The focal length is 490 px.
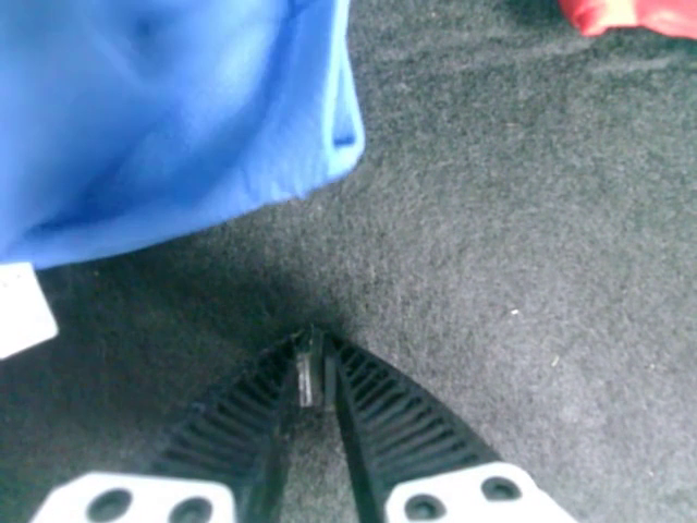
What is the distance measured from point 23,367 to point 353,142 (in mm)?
101

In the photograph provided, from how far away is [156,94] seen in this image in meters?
0.110

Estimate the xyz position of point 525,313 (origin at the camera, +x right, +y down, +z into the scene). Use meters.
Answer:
(0.045, 0.014, 0.121)

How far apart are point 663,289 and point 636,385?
0.079ft

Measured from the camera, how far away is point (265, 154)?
111 mm

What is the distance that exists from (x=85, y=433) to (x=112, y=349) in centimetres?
2.3

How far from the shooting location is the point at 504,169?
0.120 m

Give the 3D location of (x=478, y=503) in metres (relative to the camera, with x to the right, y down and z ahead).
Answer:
(0.020, 0.037, 0.074)

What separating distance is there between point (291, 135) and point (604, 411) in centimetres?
10.0

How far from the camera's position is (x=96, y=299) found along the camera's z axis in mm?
124

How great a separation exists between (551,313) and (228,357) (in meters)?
0.081

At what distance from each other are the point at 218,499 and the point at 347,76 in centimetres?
9.2

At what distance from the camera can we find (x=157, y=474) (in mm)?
80

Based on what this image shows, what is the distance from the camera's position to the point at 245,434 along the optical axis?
9.0 centimetres

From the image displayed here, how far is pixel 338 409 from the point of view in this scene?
0.108 m

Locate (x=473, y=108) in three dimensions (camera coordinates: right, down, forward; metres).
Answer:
(0.031, -0.035, 0.120)

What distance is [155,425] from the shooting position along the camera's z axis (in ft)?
0.415

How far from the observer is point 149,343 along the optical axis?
0.412 feet
